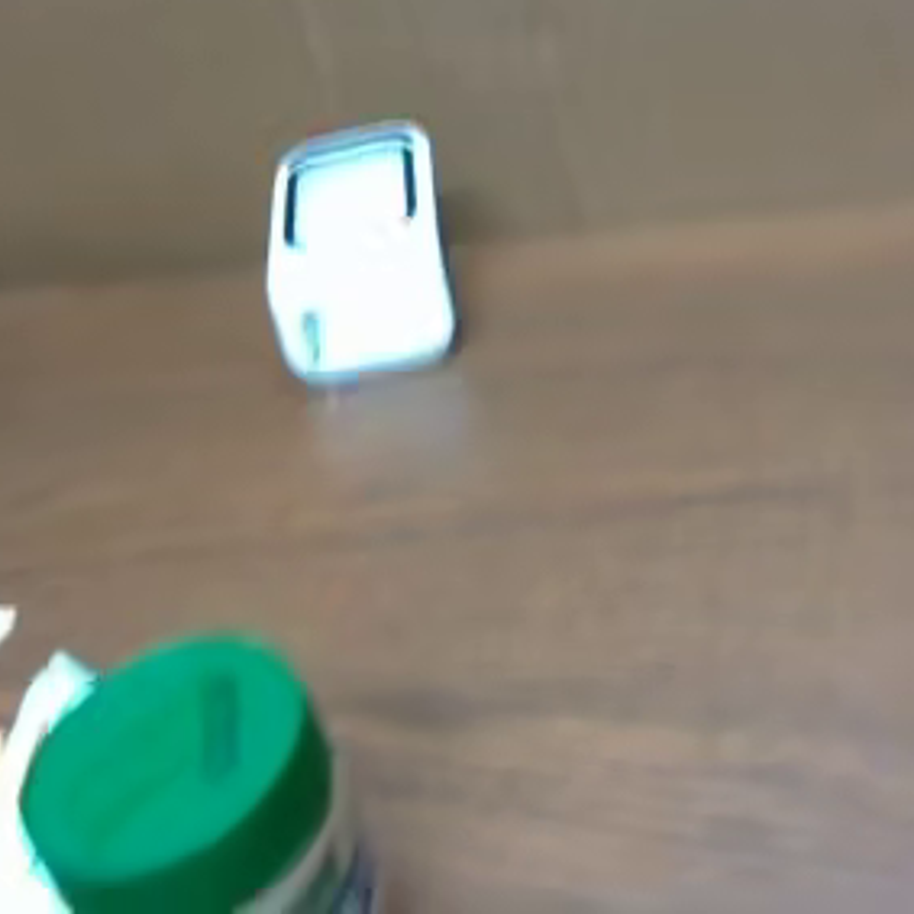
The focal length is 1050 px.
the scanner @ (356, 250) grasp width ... 9.3 cm.
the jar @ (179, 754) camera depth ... 22.8 cm.
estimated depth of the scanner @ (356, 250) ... 53.0 cm.
